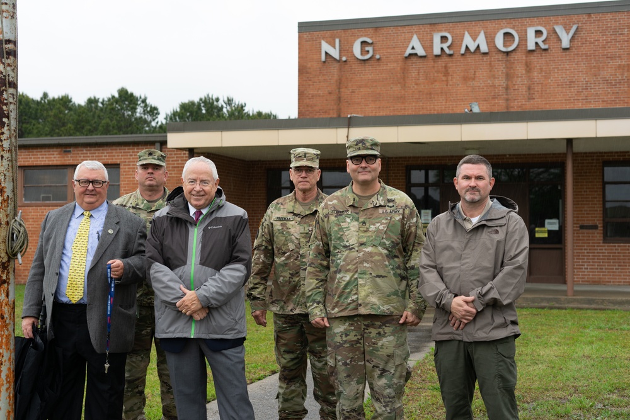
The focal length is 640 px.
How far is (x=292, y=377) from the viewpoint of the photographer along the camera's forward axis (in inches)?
192

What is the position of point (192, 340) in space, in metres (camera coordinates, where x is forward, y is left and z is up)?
(4.04, 0.78, -0.83)

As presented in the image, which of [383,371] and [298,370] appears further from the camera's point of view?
[298,370]

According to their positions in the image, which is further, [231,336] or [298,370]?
[298,370]

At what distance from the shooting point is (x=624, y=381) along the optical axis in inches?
240

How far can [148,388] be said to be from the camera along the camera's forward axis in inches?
249

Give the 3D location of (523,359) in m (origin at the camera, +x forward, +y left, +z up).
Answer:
(7.32, -2.39, -1.71)

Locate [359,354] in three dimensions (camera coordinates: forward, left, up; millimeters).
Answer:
(4172, -290, -943)

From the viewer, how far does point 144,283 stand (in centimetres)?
509

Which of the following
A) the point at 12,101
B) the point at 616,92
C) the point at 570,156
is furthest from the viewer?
the point at 616,92

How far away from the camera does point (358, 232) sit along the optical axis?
430 centimetres

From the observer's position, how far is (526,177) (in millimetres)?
15008

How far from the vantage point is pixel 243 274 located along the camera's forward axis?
4008mm

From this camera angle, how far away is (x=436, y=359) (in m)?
4.07

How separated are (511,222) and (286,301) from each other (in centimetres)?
184

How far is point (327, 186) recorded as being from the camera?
16.1 meters

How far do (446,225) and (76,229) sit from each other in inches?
99.2

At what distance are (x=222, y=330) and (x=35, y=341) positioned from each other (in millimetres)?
1227

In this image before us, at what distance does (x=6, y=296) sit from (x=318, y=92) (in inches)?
615

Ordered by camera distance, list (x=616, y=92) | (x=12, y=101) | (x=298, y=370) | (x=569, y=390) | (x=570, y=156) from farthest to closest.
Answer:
(x=616, y=92), (x=570, y=156), (x=569, y=390), (x=298, y=370), (x=12, y=101)

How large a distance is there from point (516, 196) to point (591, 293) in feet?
10.8

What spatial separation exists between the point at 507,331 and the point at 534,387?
257cm
